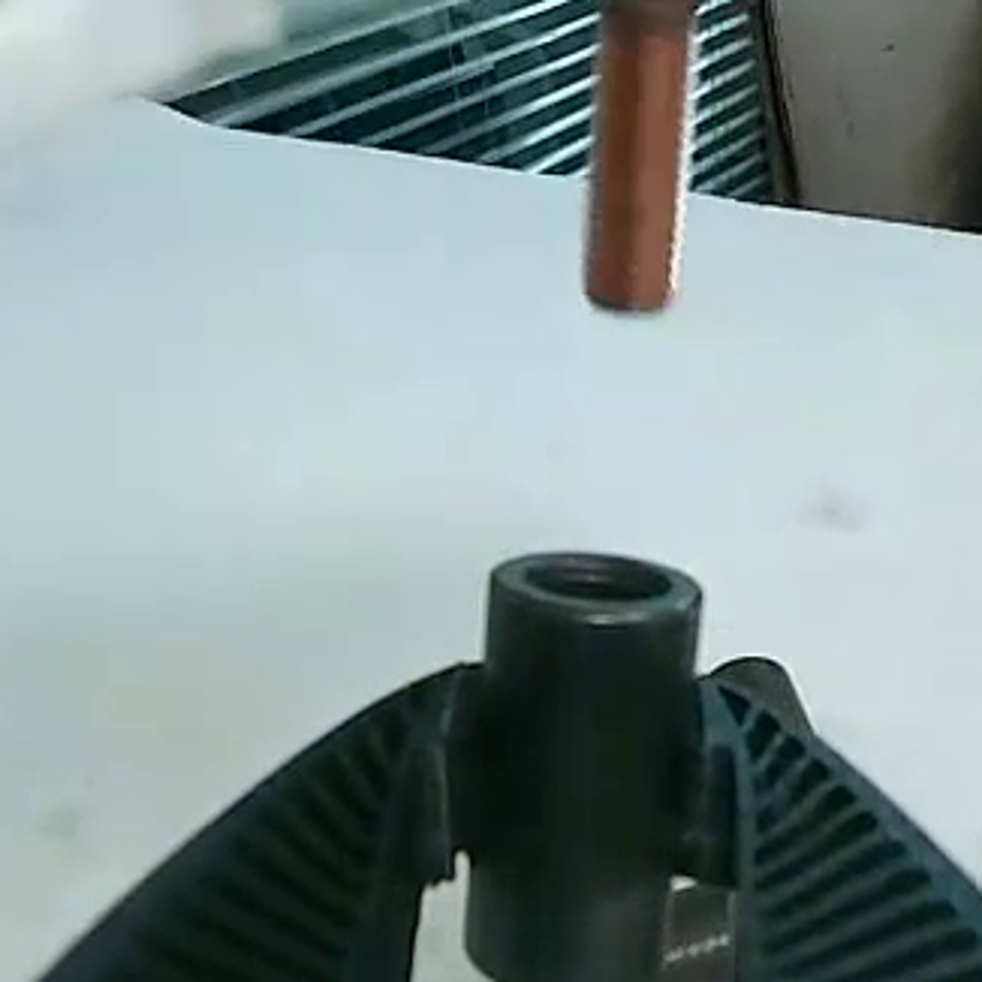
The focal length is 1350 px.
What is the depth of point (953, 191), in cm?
165.0
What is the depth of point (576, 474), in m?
0.34
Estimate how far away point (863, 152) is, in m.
1.49
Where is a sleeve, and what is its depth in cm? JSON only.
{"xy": [582, 790], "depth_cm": 11.8}
